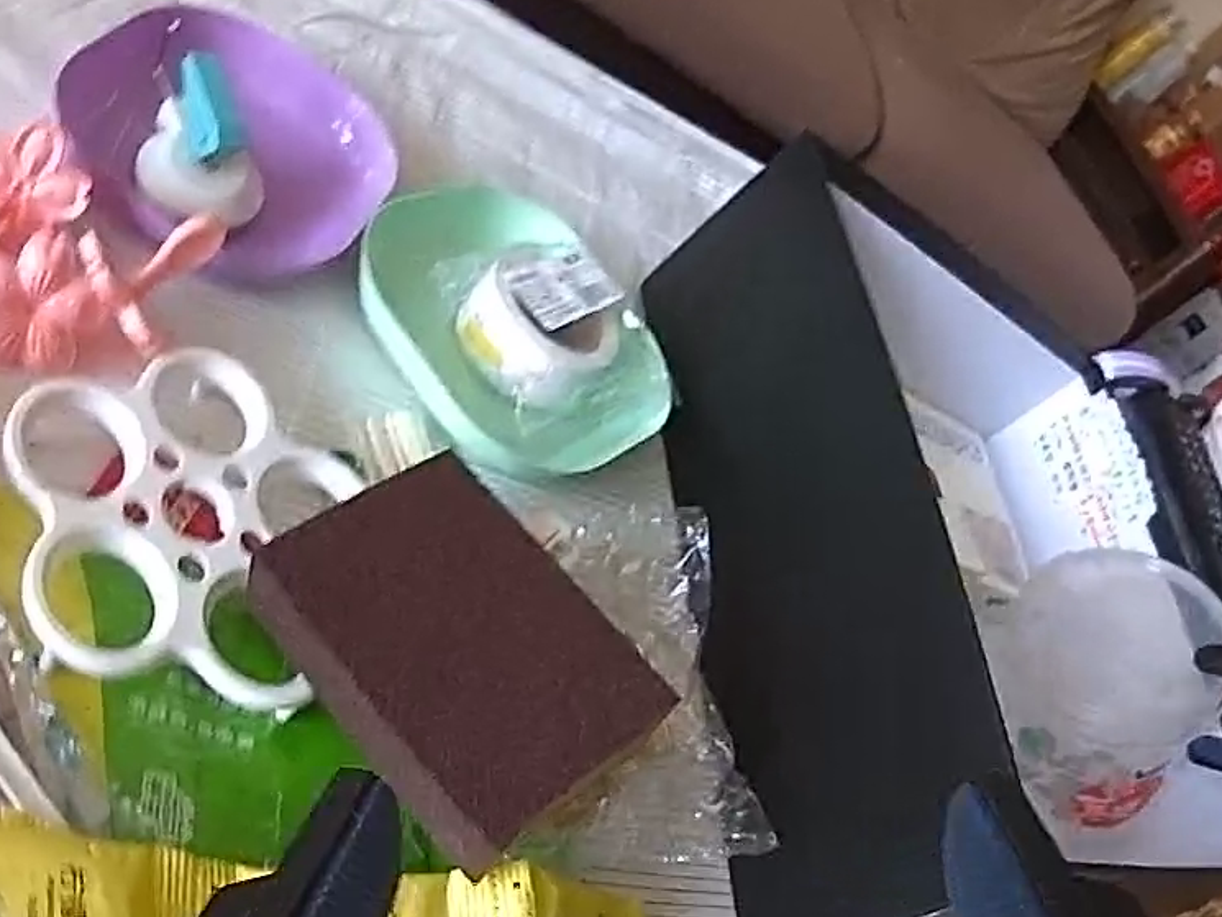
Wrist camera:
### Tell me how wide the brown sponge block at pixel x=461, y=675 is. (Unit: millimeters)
about 94 mm

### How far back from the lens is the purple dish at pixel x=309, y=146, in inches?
about 14.1 in

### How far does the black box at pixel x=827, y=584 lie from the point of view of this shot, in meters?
about 0.334 m

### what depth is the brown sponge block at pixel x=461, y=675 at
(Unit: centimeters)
about 23.6 cm

